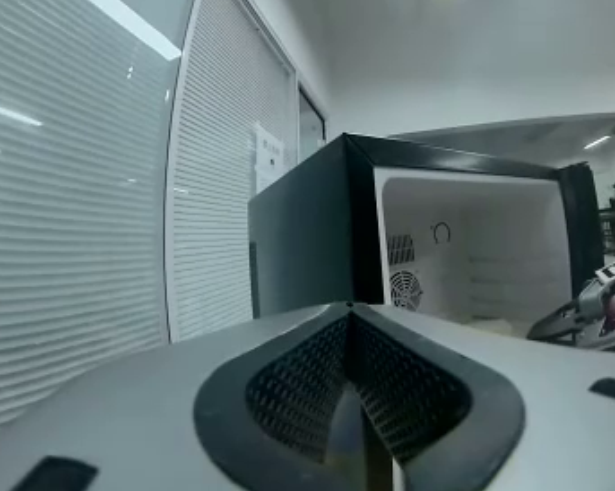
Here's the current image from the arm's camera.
the spot at <544, 43> depth:
179 cm
Euclidean distance the spot at <580, 249> to the spot at <201, 29>:
132 cm
the spot at <526, 303> camera distance:
39 cm
